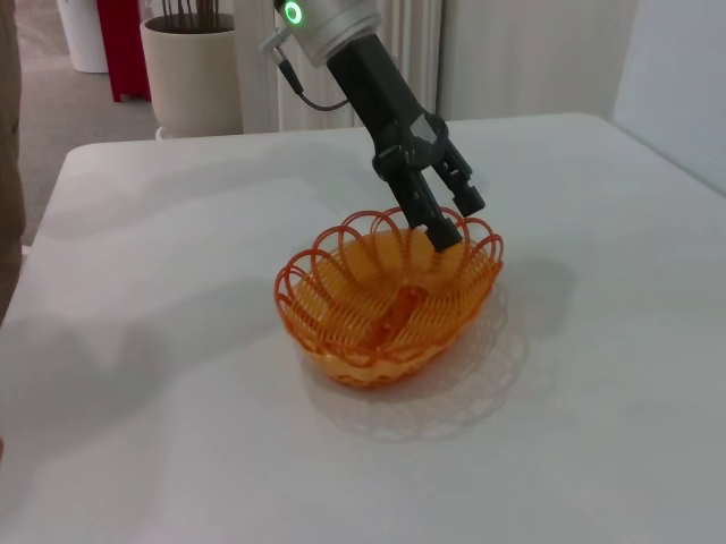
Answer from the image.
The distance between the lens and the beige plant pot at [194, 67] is 1743 millimeters.
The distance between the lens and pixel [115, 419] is 368 millimeters.
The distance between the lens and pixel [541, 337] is 434 millimeters.
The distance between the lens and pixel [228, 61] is 1770 millimeters.
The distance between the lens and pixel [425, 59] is 1535 millimeters.
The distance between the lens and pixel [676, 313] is 459 millimeters.
